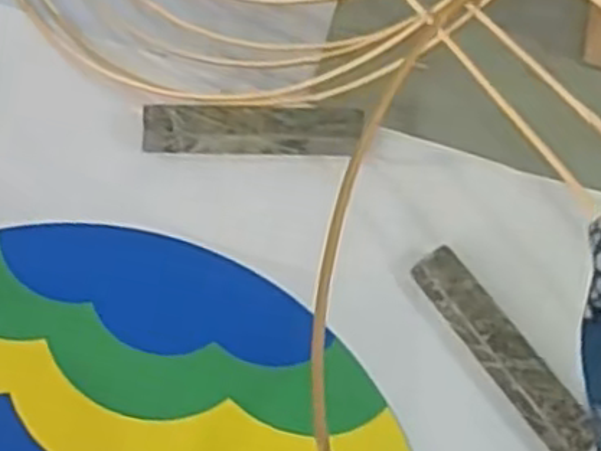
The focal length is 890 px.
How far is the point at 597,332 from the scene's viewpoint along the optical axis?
1.136 ft

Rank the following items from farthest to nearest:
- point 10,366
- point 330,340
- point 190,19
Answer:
point 190,19
point 330,340
point 10,366

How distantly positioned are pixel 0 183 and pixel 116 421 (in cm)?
20.7

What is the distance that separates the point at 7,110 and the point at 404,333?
36.2 centimetres

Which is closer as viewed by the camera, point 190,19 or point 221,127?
point 221,127

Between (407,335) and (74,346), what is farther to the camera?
(407,335)

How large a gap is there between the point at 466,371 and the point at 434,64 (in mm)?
276

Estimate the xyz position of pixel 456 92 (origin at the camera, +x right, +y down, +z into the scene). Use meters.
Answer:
(0.134, -0.115, 0.791)

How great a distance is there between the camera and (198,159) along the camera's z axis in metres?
0.714

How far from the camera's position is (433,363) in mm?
682

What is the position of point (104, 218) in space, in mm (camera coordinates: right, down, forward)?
(-156, -6, 695)

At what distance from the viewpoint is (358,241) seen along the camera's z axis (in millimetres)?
705

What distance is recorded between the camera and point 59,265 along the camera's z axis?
25.95 inches

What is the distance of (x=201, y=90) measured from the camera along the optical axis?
29.54 inches

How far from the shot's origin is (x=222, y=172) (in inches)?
28.21

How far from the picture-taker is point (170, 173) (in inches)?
27.94

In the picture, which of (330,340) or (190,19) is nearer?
(330,340)

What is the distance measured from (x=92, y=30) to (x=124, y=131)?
10.2cm

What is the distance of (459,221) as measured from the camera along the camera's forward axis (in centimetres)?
72.0

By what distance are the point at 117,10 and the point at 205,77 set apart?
0.099 metres

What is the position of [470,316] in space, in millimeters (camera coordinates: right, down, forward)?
(126, 68, 675)

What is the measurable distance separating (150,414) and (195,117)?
235 millimetres

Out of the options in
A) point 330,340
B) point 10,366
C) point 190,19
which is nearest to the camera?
point 10,366
